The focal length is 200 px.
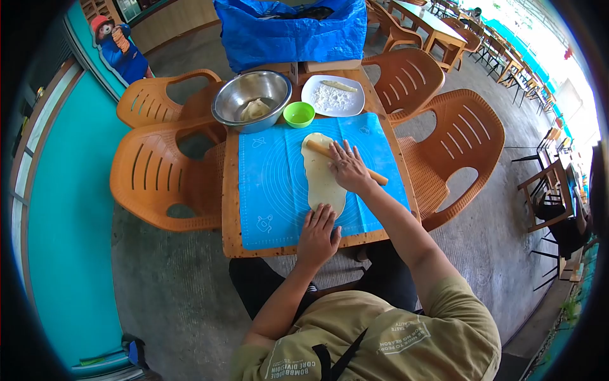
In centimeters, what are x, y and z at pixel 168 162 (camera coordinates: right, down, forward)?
(-70.2, -13.4, 78.4)

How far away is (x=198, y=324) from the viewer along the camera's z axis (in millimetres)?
933

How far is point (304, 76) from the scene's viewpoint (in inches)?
29.16

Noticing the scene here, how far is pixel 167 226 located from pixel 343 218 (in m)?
0.67

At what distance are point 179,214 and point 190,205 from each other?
442 millimetres

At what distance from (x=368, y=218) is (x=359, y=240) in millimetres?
66

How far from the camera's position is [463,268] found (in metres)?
1.00

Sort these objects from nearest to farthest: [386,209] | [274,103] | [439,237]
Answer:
[386,209] → [274,103] → [439,237]

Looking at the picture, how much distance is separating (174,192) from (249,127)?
0.53 metres

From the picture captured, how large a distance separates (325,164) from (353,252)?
64.4 cm

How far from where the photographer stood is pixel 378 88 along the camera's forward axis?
104.9 centimetres

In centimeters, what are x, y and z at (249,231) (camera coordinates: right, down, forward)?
(-16.5, 11.8, 51.9)

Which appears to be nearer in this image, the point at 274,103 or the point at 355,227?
the point at 355,227

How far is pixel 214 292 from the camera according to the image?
3.259ft

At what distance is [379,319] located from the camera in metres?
0.25

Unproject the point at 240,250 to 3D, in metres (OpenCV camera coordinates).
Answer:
(-0.188, 0.169, 0.500)

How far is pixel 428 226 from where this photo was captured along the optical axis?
75.0cm

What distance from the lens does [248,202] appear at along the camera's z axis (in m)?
0.55

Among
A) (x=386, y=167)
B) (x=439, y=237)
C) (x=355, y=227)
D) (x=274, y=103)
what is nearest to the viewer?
(x=355, y=227)

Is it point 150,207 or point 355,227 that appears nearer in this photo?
point 355,227

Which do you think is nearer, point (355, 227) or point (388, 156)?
point (355, 227)

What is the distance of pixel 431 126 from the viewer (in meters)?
1.38

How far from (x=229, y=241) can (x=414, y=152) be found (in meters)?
1.01
